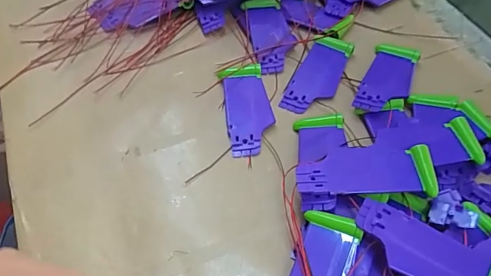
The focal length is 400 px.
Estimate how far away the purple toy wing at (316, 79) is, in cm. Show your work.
Edge pixels: (336, 38), (298, 114)
Actual size ≈ 7.3 cm
Size in pixels = √((336 − 298)² + (114 − 38)²) = 85 px
Depth = focal length × actual size / size in pixels = 400 × 7.3 / 85 = 34.4 cm
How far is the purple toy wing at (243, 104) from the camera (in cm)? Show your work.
Edge pixels: (240, 66), (255, 156)
Actual size ≈ 7.4 cm
Size in pixels = √((255 − 240)² + (156 − 66)²) = 91 px
Depth = focal length × actual size / size in pixels = 400 × 7.4 / 91 = 32.5 cm
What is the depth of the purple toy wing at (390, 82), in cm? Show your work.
Edge pixels: (397, 47), (374, 112)
Actual size ≈ 5.7 cm
Size in pixels = √((397 − 374)² + (112 − 47)²) = 69 px
Depth = focal length × actual size / size in pixels = 400 × 5.7 / 69 = 33.0 cm
